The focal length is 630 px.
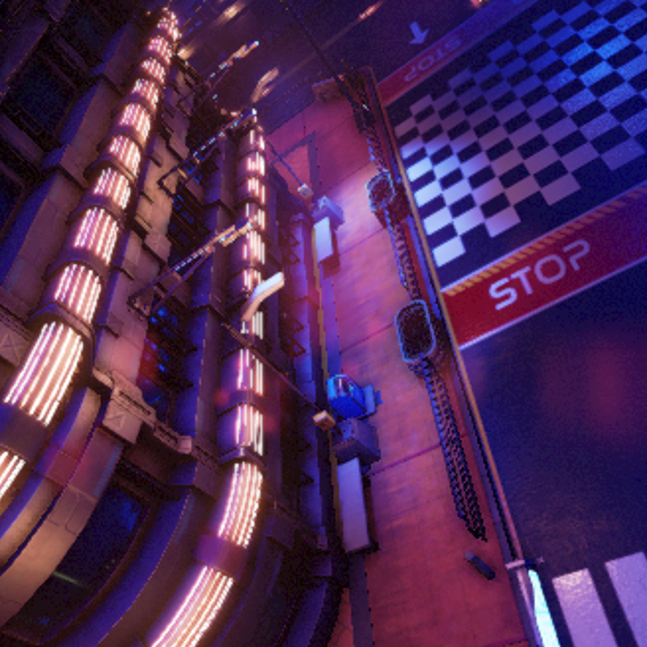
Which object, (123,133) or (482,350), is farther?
(482,350)

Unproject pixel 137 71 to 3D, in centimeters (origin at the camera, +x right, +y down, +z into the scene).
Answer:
(-504, -666, 1719)

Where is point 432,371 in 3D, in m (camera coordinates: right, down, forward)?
(2.94, 1.39, 17.35)

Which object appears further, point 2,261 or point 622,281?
point 622,281

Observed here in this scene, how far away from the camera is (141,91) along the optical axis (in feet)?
54.7

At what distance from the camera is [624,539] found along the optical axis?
12.2 metres

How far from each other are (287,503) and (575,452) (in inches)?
255

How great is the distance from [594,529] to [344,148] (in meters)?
21.1

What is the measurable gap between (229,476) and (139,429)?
228 centimetres

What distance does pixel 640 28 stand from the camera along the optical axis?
2233 cm

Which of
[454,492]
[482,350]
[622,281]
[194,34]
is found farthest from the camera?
[194,34]

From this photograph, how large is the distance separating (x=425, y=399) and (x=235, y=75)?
37501 millimetres

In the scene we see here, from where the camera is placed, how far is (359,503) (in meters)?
15.2

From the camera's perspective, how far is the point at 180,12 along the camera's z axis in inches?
1720

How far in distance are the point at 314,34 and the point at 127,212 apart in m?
33.2

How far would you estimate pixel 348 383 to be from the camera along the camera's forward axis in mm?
17939

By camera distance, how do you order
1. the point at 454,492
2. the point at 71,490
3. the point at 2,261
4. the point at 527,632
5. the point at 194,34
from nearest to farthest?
the point at 71,490
the point at 2,261
the point at 527,632
the point at 454,492
the point at 194,34

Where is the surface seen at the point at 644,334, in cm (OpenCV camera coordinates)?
(727, 32, 1488)

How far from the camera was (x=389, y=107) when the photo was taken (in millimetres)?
29740

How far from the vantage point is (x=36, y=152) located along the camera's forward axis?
13550 mm

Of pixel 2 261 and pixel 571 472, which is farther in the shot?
pixel 571 472

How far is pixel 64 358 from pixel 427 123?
21.0m

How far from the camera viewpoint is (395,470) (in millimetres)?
16156
